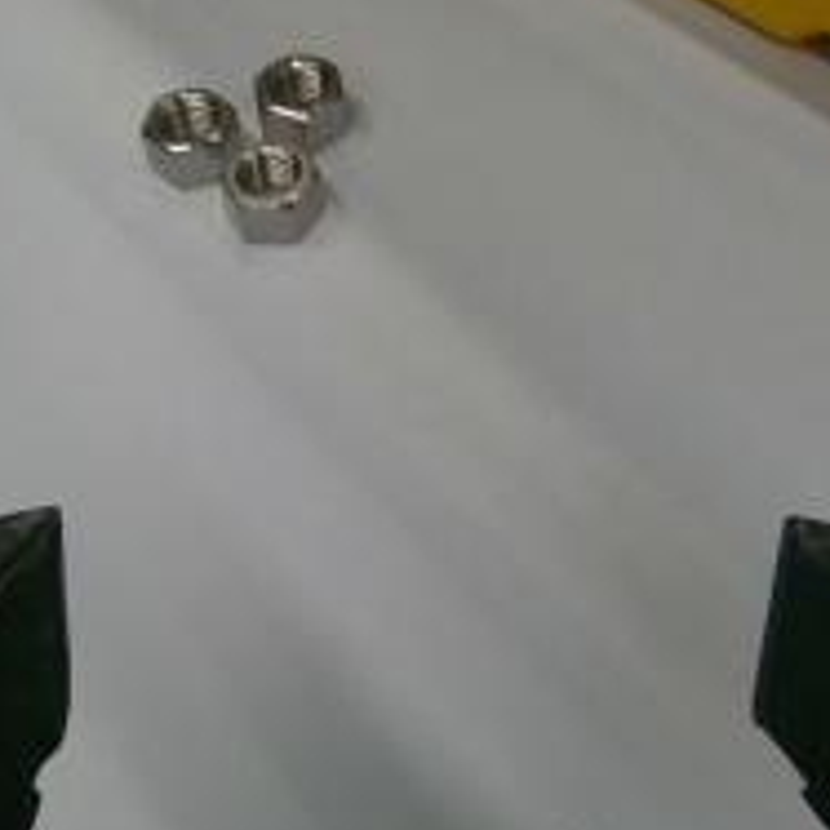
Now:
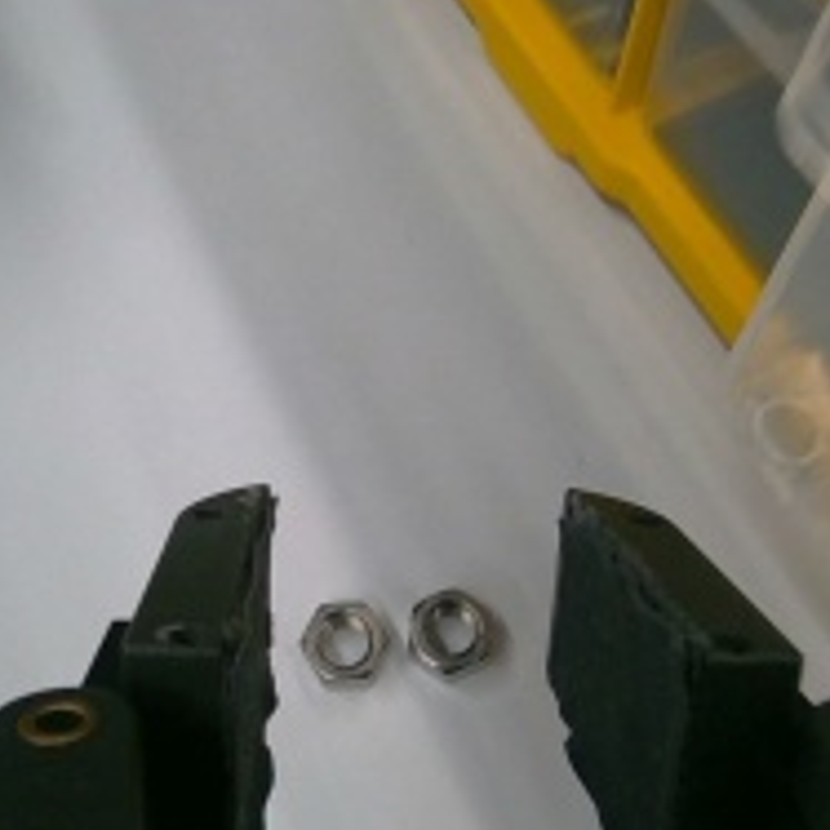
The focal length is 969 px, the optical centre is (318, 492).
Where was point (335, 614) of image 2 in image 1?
[172, 118]
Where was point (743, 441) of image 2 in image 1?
out of view
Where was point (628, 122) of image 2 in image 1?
out of view
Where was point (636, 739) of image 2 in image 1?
on the gripper
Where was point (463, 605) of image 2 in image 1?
[305, 78]
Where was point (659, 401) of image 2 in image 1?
out of view
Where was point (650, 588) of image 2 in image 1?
on the gripper
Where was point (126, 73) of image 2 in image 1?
out of view
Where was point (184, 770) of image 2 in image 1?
on the gripper
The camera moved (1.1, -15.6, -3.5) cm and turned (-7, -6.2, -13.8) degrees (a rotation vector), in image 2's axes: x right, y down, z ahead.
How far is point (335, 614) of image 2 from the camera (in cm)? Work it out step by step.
Match in image 1: (172, 118)
Lens distortion: small
With the camera's turn undone = (172, 118) rotated by (7, 6.2, 13.8) degrees = (384, -35)
Parallax in y = -35 − 614 = -649 px
Pixels from centre = -35 − 492 = -527 px
Depth = (focal length × move down − pixels from centre × move ahead) / parallax = (969 × (-15.6) − (-527) × (-3.5)) / (-649) = (-15116.4 − 1844.5) / (-649) = -16960.9 / (-649) = 26.1 cm
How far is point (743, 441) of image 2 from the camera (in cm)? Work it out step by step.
Match in image 1: out of view, so can't triangulate
Depth by eye ≈ 27.5 cm
